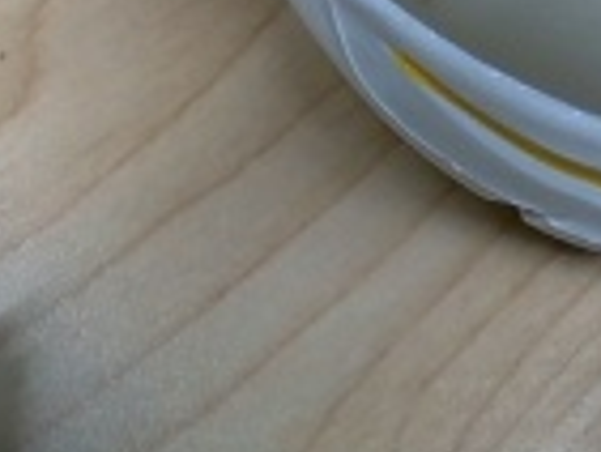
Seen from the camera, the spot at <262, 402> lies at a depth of 4 inches.
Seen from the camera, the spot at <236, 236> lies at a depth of 4 inches.
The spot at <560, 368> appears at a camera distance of 4 inches.
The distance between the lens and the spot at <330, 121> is 4 inches.
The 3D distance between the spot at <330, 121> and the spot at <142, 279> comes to 1 inch.
